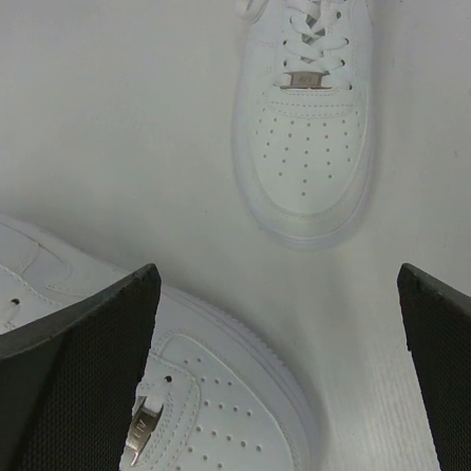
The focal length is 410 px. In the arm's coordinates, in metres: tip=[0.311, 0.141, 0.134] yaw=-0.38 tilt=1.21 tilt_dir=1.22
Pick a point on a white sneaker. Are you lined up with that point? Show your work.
White sneaker: pixel (236, 413)
Spot straight below the gripper: (295, 316)
Gap right in the image ≈ -0.026 m
Gap up in the image ≈ -0.053 m
Image right, in the arm's axes = (cos(yaw), sin(yaw)) = (cos(-0.38), sin(-0.38)) = (0.929, -0.371)
Image up, in the arm's axes = (-sin(yaw), cos(yaw)) = (0.371, 0.929)
Move = gap right * image right + gap up * image up = -0.026 * (0.929, -0.371) + (-0.053) * (0.371, 0.929) = (-0.044, -0.040) m
Goal = tip + move = (0.311, 0.141) + (-0.044, -0.040) = (0.267, 0.101) m
Distance to move = sqrt((-0.044)^2 + (-0.040)^2) = 0.059 m
Lined up (within 0.02 m)? 0.059 >= 0.02, so no
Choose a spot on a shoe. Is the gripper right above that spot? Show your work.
Shoe: pixel (301, 117)
Spot straight below the gripper: (295, 316)
Gap right in the image ≈ 0.009 m
Gap up in the image ≈ 0.104 m
Image right, in the arm's axes = (cos(yaw), sin(yaw)) = (cos(-0.38), sin(-0.38)) = (0.929, -0.371)
Image up, in the arm's axes = (-sin(yaw), cos(yaw)) = (0.371, 0.929)
Move = gap right * image right + gap up * image up = 0.009 * (0.929, -0.371) + 0.104 * (0.371, 0.929) = (0.047, 0.093) m
Goal = tip + move = (0.311, 0.141) + (0.047, 0.093) = (0.358, 0.234) m
Distance to move = sqrt(0.047^2 + 0.093^2) = 0.104 m
Lined up (within 0.02 m)? 0.104 >= 0.02, so no
